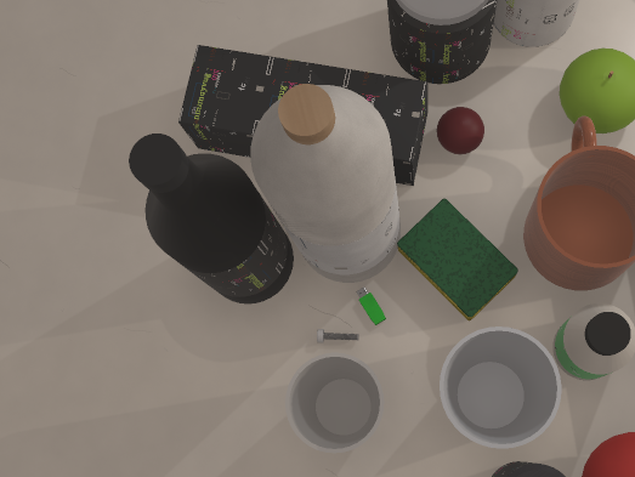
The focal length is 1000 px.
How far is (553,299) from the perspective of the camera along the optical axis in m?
0.814

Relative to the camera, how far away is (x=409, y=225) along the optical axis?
2.756ft

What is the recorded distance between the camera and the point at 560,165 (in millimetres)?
739

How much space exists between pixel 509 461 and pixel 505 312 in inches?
4.71

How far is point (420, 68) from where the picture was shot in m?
0.832

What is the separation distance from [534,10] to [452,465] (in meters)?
0.368

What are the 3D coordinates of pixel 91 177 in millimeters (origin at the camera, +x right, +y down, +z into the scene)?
(-198, -53, 879)

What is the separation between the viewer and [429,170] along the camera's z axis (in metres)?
0.848

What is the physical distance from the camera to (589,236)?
0.818 metres

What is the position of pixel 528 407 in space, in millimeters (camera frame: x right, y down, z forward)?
(164, 131, 771)

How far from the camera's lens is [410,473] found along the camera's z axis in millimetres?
798

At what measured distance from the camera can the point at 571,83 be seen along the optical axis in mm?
796

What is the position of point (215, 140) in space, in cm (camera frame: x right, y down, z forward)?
(-8.5, -8.2, 83.4)

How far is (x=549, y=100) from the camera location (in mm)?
849
